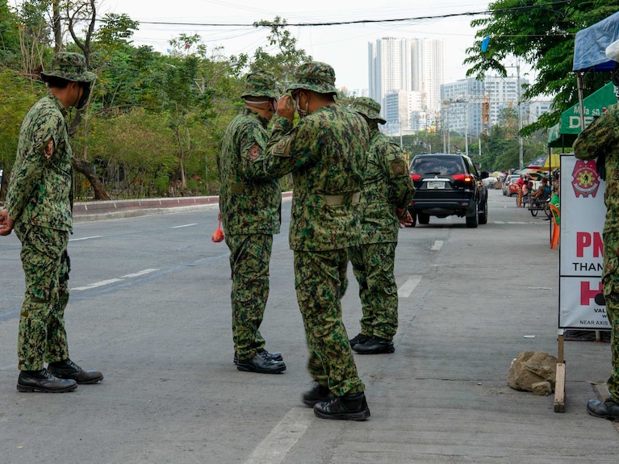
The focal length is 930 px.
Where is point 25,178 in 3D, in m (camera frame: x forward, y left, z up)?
(5.34, 1.64, 0.31)

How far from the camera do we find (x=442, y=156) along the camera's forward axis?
22919mm

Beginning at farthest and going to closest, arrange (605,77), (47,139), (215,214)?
(215,214), (605,77), (47,139)

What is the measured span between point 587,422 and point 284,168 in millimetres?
2111

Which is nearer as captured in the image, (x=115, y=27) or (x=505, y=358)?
(x=505, y=358)

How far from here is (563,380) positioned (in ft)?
17.3

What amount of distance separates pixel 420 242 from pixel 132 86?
26.6 metres

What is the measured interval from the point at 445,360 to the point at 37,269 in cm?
290

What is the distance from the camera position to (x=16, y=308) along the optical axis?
900 cm

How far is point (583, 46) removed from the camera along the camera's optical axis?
24.4 ft

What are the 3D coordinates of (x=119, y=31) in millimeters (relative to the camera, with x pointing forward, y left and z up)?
(33133, 6809, 7185)

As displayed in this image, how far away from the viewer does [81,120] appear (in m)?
32.5

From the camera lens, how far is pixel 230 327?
793 centimetres

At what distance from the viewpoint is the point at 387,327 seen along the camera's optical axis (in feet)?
22.7

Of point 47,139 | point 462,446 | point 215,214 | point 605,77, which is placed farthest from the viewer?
point 215,214

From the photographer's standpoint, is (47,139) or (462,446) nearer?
(462,446)

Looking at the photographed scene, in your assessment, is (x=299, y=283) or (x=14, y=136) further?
(x=14, y=136)

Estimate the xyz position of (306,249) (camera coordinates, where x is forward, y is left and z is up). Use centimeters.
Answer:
(487, 2, -9)

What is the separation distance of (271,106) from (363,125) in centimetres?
140

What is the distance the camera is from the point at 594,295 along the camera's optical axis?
575 cm

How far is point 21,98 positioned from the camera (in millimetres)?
27283

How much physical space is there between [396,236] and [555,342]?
1.52 metres

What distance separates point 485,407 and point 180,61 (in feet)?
135
